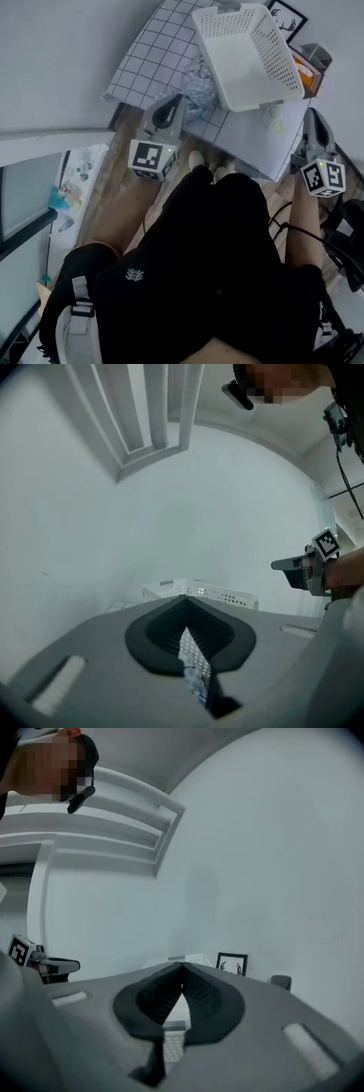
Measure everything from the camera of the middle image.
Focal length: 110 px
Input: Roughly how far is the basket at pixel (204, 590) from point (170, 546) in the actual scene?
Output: My estimate is 14.2 in.
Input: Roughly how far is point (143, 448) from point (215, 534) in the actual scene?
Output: My estimate is 41.2 in.
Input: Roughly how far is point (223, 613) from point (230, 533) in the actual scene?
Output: My estimate is 30.0 in.
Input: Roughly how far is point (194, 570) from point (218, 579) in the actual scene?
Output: My estimate is 7.2 in.
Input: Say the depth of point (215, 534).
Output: That's 28.7 in.
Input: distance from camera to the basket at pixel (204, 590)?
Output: Around 18.5 in.
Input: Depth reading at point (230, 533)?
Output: 29.0 in or so.
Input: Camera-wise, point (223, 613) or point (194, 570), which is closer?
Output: It looks like point (223, 613) is nearer.
